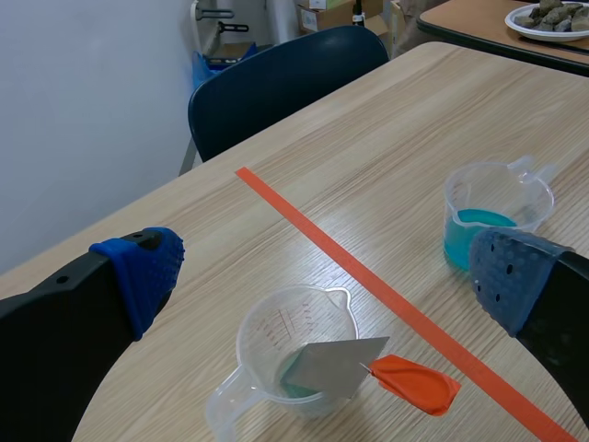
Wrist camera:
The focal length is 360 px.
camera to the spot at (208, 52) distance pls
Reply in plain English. The spot at (208, 52) appears at a camera distance of 85.7 in.
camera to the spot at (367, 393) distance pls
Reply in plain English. The spot at (367, 393) appears at a camera distance of 12.7 in.
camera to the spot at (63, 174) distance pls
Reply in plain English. The spot at (63, 174) appears at a camera distance of 36.6 in.
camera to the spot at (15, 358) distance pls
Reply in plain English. The spot at (15, 358) appears at a camera distance of 2.4 in.
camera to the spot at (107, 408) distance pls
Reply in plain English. The spot at (107, 408) appears at a camera distance of 14.0 in.
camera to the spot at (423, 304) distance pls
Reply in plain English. The spot at (423, 304) appears at a camera distance of 14.6 in.
